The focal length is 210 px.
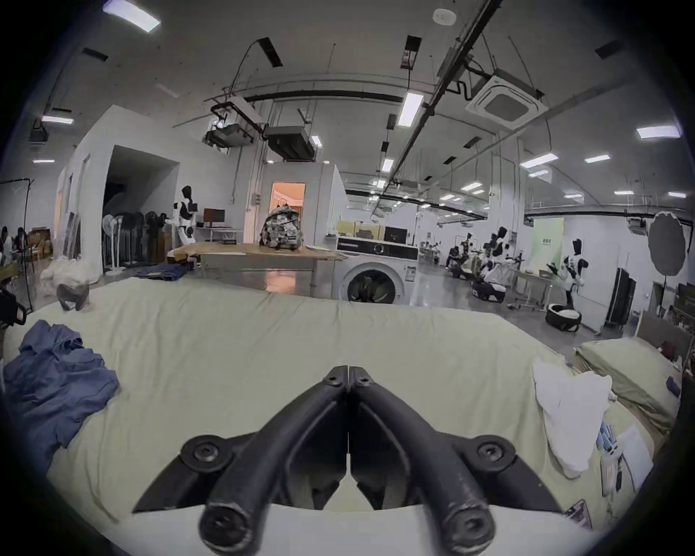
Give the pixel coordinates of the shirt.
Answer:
(57,383)

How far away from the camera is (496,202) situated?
17.115 feet

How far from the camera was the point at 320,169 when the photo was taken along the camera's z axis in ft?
19.351

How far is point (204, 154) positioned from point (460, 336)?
6.451m

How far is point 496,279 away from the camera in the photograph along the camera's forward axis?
3998 millimetres

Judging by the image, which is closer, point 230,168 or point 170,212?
point 170,212

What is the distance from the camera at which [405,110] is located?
2.933 meters

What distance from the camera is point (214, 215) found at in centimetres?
462.3

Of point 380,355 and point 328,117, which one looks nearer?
point 380,355

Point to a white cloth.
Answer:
(571, 409)

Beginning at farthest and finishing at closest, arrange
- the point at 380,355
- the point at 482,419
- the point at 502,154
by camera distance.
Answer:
the point at 502,154 > the point at 380,355 > the point at 482,419

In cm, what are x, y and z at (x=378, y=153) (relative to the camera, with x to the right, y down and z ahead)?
(123.5, -500.1, 724.7)

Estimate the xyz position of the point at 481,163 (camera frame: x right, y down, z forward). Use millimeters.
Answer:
(4940, -4212, 5729)

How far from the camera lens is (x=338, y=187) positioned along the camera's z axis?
22.956ft

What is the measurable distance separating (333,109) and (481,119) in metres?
4.745

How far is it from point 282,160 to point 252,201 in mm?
1745

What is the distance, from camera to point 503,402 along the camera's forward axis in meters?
0.311

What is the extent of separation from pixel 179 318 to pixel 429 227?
802.8 centimetres

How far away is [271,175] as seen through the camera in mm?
5918
